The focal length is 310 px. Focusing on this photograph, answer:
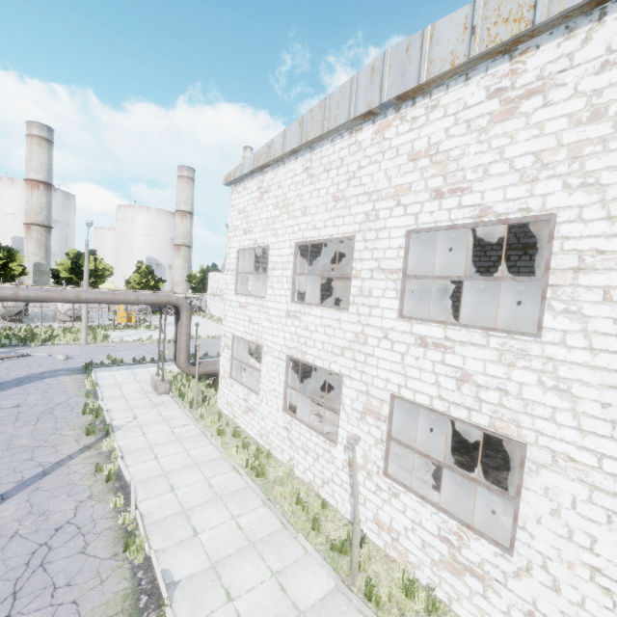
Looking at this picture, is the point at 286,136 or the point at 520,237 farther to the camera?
the point at 520,237

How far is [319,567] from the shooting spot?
699cm

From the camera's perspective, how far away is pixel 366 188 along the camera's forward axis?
832 centimetres

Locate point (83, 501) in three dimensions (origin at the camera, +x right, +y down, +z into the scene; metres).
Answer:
(-6.20, 5.33, 8.50)

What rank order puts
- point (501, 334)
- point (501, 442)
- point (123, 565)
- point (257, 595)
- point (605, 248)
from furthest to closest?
point (501, 442) → point (123, 565) → point (257, 595) → point (501, 334) → point (605, 248)

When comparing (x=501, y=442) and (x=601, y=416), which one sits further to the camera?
(x=501, y=442)

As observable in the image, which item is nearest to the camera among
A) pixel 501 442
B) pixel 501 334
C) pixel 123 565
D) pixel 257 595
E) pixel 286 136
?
pixel 501 334

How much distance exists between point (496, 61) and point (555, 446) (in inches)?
278

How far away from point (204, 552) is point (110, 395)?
1186 cm

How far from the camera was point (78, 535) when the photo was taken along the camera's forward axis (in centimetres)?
741

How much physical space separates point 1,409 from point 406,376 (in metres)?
17.2

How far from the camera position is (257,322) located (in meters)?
12.7

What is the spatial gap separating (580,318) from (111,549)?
1060 cm

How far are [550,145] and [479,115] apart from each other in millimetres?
1564

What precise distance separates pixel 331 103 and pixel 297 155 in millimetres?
2145

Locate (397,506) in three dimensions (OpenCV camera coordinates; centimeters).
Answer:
(214, 475, 739)

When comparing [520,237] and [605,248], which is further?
[520,237]

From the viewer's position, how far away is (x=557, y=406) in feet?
16.6

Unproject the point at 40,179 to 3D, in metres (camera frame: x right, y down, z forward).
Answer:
(-67.56, -32.38, 77.62)

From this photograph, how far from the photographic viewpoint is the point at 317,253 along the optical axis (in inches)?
725

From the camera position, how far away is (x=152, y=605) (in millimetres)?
5957

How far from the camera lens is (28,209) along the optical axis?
77.3 metres

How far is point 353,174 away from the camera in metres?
8.71
